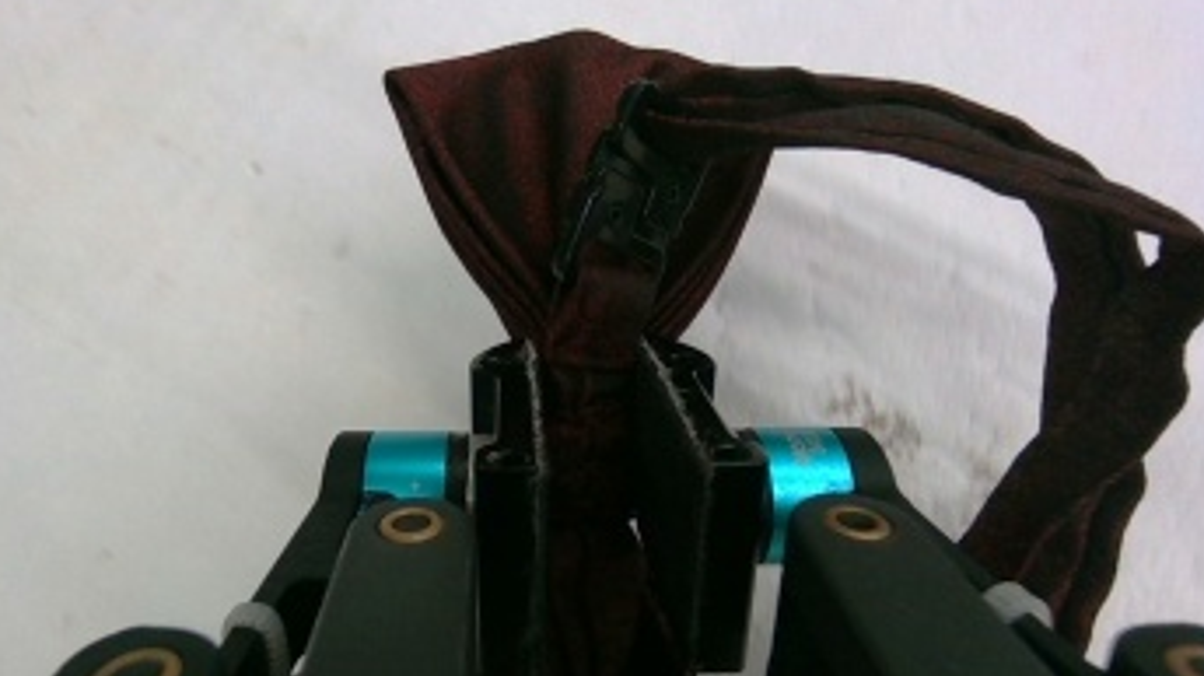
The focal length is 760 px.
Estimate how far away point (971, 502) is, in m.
0.14
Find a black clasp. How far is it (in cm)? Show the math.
Pixel: (638, 190)
Edge pixels: (587, 178), (681, 216)
Size in the image = sqrt((681 - 587)^2 + (216 - 178)^2) = 101 px
Physical size: about 1.3 cm
Depth = focal length * physical size / size in the image = 760 * 1.3 / 101 = 9.8 cm
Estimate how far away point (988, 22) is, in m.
0.17
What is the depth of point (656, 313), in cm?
11.7
